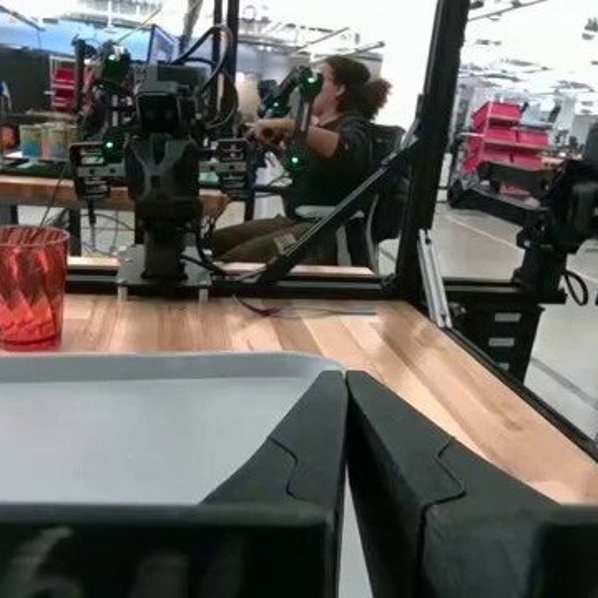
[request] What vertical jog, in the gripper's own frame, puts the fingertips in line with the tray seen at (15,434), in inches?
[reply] down 7.1 inches
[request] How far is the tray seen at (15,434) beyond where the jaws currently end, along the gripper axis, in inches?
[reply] 10.1 inches
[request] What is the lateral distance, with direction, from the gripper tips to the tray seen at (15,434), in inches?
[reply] left 9.1 inches
